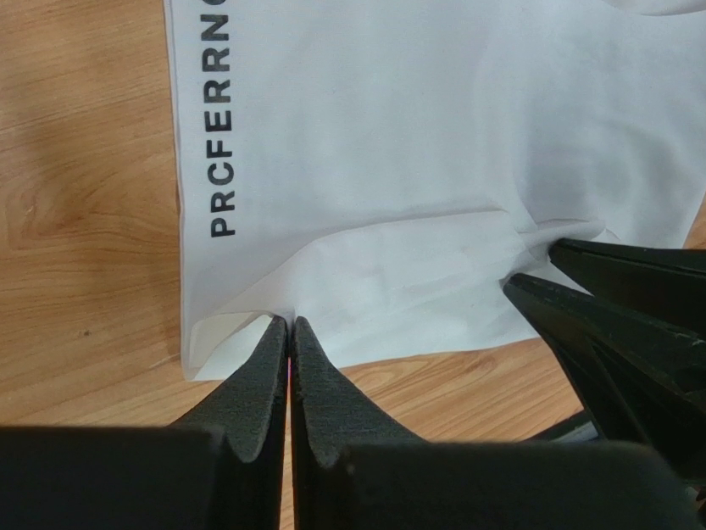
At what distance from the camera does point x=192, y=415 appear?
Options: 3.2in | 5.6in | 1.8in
3.2in
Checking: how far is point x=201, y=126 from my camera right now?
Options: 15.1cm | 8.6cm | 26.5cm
15.1cm
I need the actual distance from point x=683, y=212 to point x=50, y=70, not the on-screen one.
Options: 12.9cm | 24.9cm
24.9cm
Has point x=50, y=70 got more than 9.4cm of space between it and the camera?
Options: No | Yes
Yes
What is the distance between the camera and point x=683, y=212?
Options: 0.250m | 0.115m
0.250m
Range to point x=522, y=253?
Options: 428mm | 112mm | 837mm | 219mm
219mm
